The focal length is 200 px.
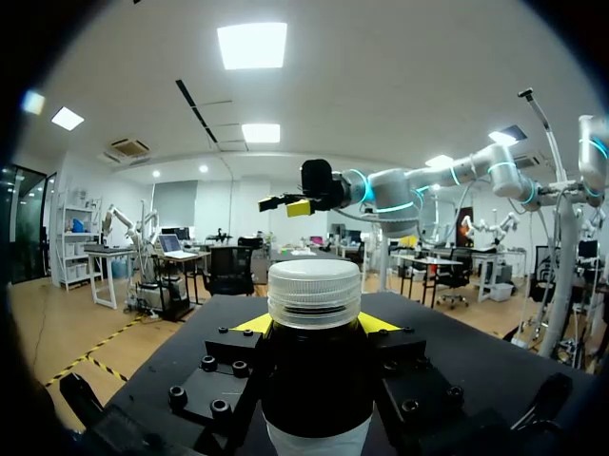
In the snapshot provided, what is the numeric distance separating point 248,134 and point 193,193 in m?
2.349

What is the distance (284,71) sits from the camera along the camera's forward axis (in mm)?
1354

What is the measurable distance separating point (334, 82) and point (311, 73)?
248mm

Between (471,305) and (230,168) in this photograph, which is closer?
(471,305)

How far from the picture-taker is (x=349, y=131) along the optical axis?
8.200 feet

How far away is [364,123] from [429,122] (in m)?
0.885

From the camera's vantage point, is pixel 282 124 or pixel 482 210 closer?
pixel 282 124

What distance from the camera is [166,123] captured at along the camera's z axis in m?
1.767

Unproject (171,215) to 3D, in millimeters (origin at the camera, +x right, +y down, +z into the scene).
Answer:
(-3160, -423, 3804)

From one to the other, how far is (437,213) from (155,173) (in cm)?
661.9

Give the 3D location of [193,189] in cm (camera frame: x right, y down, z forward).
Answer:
(-261.6, -99.1, 390.5)

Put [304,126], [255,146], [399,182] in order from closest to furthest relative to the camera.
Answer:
[399,182] < [304,126] < [255,146]

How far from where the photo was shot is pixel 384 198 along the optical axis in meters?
0.463

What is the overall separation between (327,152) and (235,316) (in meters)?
3.166

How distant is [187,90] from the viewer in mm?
1341

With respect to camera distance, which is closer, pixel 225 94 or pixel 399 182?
pixel 399 182

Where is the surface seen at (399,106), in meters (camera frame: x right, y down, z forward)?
(1.010, -1.449, 1.806)

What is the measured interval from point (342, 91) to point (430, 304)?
309.7 cm

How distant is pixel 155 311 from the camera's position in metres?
1.702

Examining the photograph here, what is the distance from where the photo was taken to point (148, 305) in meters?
1.680

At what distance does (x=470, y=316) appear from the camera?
2.046m

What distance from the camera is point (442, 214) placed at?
4.453 m

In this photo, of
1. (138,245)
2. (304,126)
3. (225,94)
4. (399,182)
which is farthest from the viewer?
(304,126)
